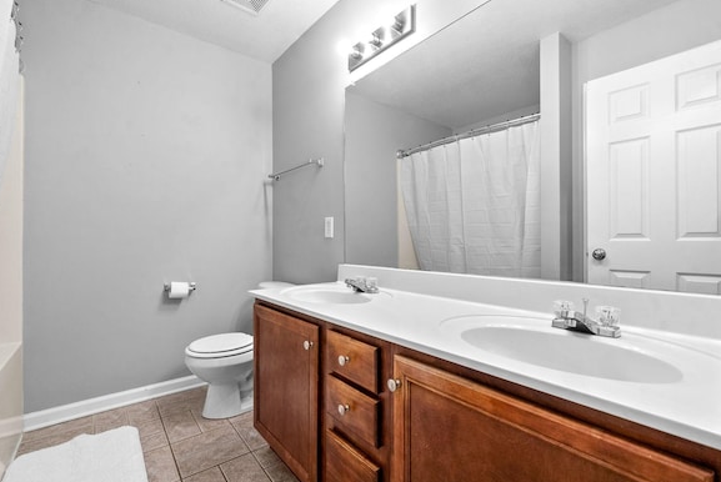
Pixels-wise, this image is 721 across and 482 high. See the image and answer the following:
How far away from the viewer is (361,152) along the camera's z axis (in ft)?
6.13

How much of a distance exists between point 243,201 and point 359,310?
1.65 m

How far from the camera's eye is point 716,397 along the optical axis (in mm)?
538

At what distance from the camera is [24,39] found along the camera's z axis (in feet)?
5.65

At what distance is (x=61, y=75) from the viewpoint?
183 cm

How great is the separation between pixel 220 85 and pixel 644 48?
93.0 inches

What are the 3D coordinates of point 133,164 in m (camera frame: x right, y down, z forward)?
(-1.42, -0.48, 2.05)

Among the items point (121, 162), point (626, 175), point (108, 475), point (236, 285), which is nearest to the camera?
point (626, 175)

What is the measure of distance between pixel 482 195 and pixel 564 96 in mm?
409

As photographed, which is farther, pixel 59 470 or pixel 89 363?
pixel 89 363

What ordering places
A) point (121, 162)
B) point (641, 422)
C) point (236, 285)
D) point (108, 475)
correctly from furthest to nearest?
point (236, 285) > point (121, 162) > point (108, 475) > point (641, 422)

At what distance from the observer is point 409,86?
62.8 inches

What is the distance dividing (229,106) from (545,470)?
261cm

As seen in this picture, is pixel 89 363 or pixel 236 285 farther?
pixel 236 285

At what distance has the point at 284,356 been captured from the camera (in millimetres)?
1344

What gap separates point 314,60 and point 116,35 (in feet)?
3.92

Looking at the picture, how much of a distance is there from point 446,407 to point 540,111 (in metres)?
0.97

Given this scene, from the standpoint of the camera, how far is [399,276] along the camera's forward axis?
1.60 meters

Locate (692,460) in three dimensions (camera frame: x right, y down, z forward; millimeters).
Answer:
(456, 301, 480)

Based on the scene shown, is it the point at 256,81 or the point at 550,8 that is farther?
the point at 256,81

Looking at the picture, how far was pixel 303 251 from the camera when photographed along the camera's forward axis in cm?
231

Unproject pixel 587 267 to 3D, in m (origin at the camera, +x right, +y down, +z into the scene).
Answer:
(0.68, 0.08, 1.04)

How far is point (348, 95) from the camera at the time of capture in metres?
1.92
